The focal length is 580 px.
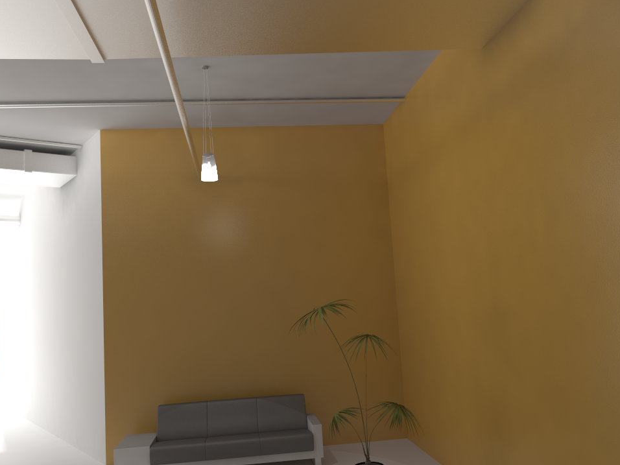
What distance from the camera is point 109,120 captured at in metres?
7.62

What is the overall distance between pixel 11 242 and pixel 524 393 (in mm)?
11823

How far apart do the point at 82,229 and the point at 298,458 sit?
4607 millimetres

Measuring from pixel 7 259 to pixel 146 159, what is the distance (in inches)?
284

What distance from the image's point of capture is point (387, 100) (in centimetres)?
738

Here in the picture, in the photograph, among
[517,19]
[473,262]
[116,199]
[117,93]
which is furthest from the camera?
[116,199]

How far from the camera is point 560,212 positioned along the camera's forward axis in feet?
13.2

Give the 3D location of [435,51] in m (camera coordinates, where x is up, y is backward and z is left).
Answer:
(1.91, -6.11, -1.33)

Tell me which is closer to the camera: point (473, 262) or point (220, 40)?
point (220, 40)

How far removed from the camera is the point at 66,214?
9.27 metres

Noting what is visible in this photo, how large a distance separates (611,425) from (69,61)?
5648mm

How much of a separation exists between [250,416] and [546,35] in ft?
18.0

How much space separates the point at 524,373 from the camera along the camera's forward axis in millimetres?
4617

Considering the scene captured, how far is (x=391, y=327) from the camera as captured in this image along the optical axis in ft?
26.7

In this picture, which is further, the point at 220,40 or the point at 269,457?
the point at 269,457

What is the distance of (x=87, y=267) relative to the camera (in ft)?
27.2

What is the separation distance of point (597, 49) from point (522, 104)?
3.10 feet

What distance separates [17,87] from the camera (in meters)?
6.38

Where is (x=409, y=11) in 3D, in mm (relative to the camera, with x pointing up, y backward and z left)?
(1660, -4349, -750)

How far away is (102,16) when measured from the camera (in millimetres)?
4030

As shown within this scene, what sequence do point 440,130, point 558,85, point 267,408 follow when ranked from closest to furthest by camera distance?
point 558,85 → point 440,130 → point 267,408

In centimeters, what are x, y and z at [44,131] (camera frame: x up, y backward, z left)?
(139, -791, 366)
